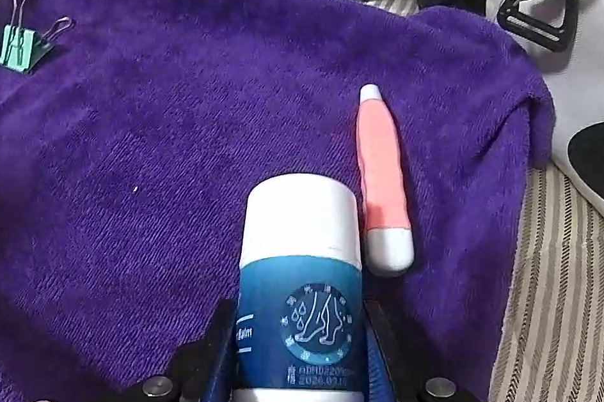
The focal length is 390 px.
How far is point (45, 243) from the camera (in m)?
0.135
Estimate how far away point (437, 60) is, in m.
0.161
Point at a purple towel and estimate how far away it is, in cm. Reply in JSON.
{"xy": [163, 162], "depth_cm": 15.6}
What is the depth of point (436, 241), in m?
0.141
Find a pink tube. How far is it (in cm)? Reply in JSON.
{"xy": [384, 181], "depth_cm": 14.2}
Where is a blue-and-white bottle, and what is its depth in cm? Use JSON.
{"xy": [301, 289], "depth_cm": 9.6}
